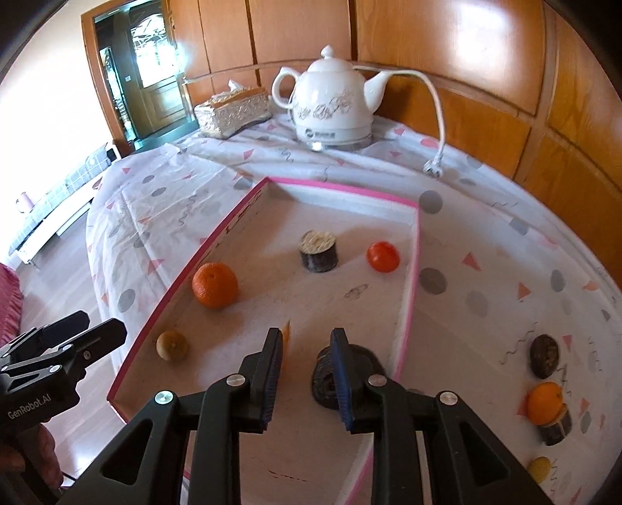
[request] How far from the camera would you say the small tomato near (383, 255) is?
[reply] 200 mm
[request] Does the white kettle near (334, 105) appear deeper in the image than the dark cut stub near (319, 251)?
[reply] Yes
[request] Which has the lower depth value, the small yellow-brown fruit near (172, 345) or the tissue box near (233, 111)?
[reply] The small yellow-brown fruit
